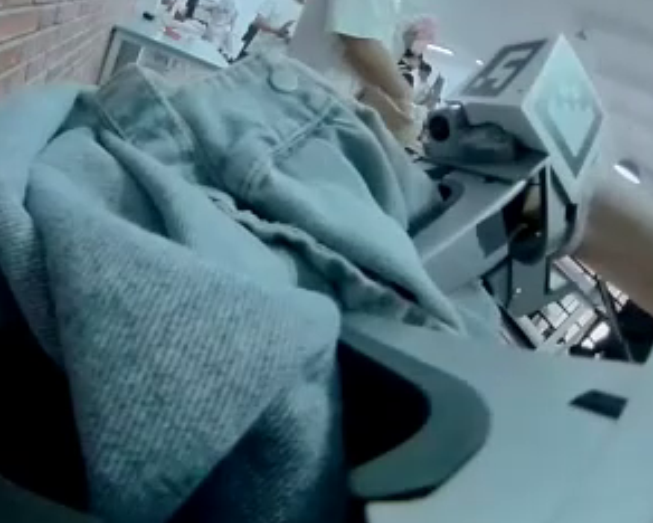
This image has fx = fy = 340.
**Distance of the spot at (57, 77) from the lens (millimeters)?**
It's 621 mm away.

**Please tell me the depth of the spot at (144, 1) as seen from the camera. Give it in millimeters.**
1960 mm or so.

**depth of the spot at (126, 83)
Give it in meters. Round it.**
The camera is 0.09 m from the spot at (126, 83).

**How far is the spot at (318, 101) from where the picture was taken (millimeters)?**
I'd estimate 127 mm.

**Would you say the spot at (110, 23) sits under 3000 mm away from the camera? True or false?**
True.

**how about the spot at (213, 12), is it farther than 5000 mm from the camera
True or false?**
False.

